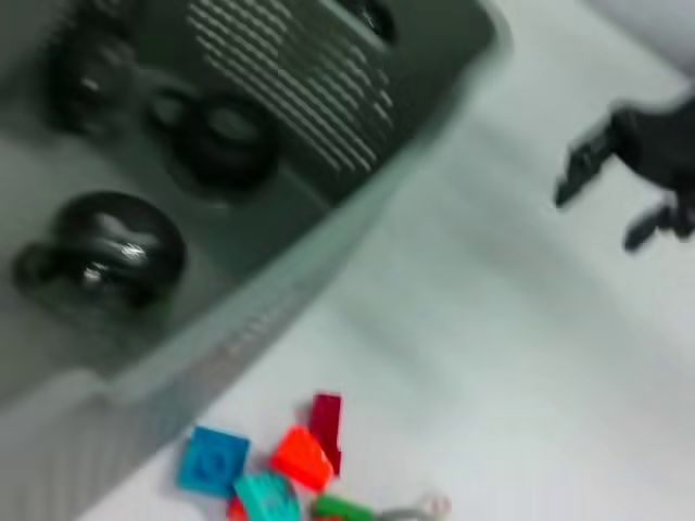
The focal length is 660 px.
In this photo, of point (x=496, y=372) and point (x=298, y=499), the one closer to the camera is point (x=298, y=499).
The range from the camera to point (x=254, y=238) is 44.9 centimetres.
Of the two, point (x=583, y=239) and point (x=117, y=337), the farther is point (x=583, y=239).
